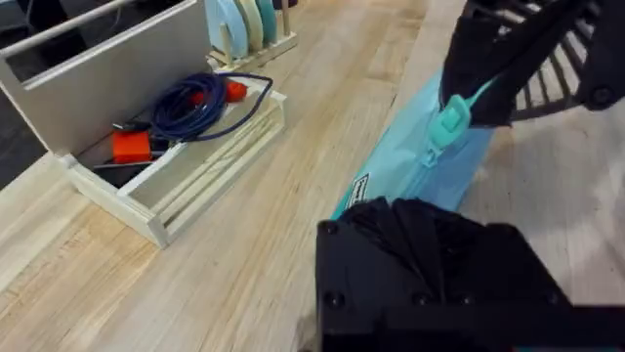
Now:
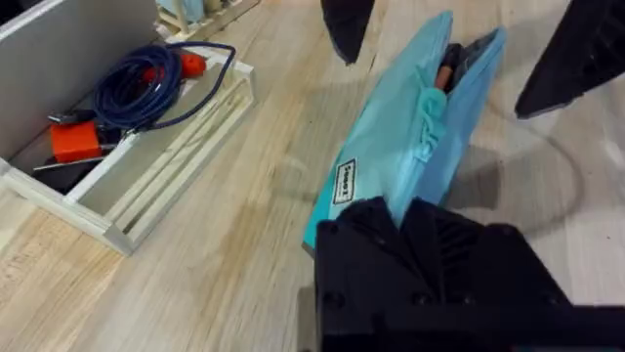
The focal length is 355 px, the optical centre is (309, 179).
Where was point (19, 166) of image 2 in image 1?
[83, 163]
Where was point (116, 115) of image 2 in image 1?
[167, 127]
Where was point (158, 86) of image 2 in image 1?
[205, 106]
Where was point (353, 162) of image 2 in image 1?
[366, 176]
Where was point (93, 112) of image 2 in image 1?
[148, 124]
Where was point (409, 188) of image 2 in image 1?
[414, 191]
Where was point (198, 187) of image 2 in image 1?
[230, 195]
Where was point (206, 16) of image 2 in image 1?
[249, 54]
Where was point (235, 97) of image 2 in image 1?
[268, 121]
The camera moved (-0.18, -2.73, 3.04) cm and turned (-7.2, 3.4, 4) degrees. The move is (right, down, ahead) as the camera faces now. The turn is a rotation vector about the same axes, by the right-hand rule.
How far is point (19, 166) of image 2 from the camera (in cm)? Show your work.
Match in image 1: (83, 163)
Lens distortion: small
Without the rotation = (83, 163) rotated by (7.2, -3.4, -4) degrees = (47, 134)
Disparity in y = 134 - 166 = -32 px
Pixels from centre = 134 - 179 = -45 px
Depth = (focal length * move down - pixels from centre * move ahead) / disparity = (355 * (-2.73) - (-45) * 3.04) / (-32) = (-969.15 - (-136.8)) / (-32) = -832.35 / (-32) = 26.0 cm
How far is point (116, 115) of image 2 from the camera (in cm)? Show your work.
Match in image 1: (167, 127)
Lens distortion: small
Without the rotation = (167, 127) rotated by (7.2, -3.4, -4) degrees = (133, 90)
Disparity in y = 90 - 115 = -25 px
Pixels from centre = 90 - 179 = -89 px
Depth = (focal length * move down - pixels from centre * move ahead) / disparity = (355 * (-2.73) - (-89) * 3.04) / (-25) = (-969.15 - (-270.56)) / (-25) = -698.59 / (-25) = 27.9 cm
